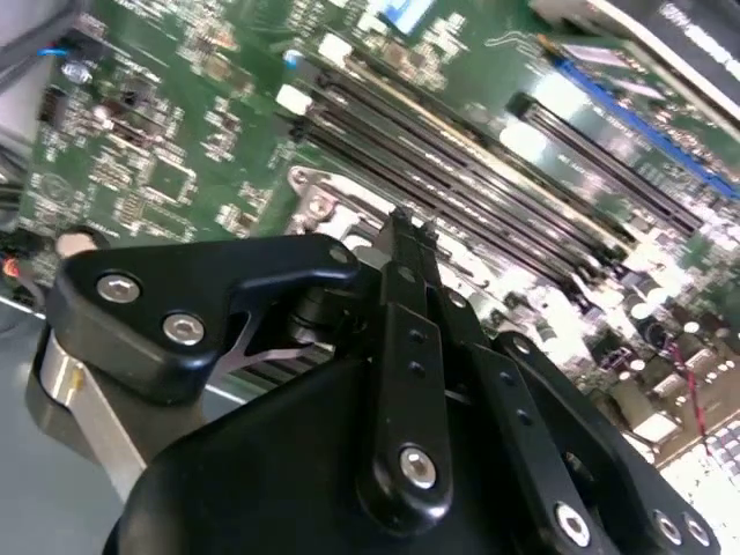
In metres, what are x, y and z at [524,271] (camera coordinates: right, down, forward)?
(0.069, -0.002, 0.202)

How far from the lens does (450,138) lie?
0.565 ft

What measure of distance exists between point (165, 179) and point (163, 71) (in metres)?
0.042

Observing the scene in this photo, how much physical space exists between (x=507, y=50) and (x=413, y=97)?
0.036 meters

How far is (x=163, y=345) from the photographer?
0.068m

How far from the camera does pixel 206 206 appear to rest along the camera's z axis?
7.52 inches

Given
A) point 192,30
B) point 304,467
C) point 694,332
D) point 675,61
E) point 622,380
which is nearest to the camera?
point 304,467

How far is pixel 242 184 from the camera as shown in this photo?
0.610 ft

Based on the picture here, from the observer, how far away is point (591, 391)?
0.238 metres

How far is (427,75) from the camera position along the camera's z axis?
0.164 metres

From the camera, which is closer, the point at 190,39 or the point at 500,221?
the point at 190,39

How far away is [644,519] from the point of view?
77mm

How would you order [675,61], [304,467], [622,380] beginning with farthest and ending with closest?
[622,380] → [675,61] → [304,467]

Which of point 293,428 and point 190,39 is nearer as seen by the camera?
point 293,428

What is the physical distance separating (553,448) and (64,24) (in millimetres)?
178

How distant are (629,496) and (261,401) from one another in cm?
6.7

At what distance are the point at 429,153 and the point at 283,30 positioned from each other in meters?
0.067

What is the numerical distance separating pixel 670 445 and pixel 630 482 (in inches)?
6.61

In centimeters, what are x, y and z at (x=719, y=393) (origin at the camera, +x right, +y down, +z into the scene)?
(16.0, 5.4, 20.6)

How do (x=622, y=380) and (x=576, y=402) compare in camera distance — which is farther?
(x=622, y=380)

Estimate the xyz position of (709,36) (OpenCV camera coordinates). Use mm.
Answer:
(72, -51, 96)

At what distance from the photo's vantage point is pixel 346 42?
15.8 centimetres

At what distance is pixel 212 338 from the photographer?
73 mm
